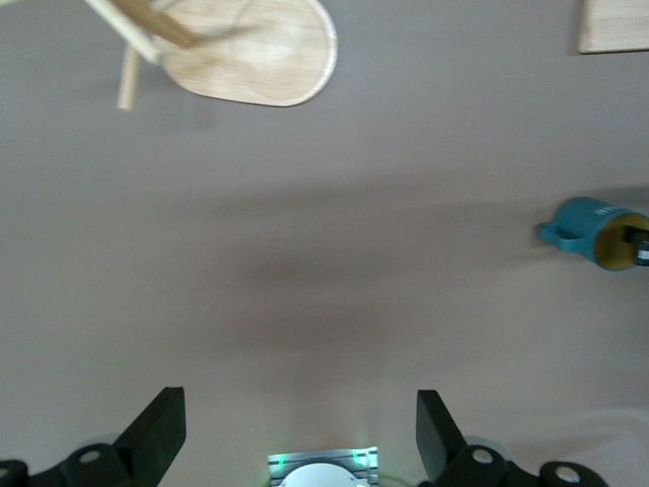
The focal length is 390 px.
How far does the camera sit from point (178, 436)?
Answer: 14.5 centimetres
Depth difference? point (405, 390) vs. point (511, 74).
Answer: 15.9 centimetres
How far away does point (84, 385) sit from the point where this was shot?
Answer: 63.2 centimetres
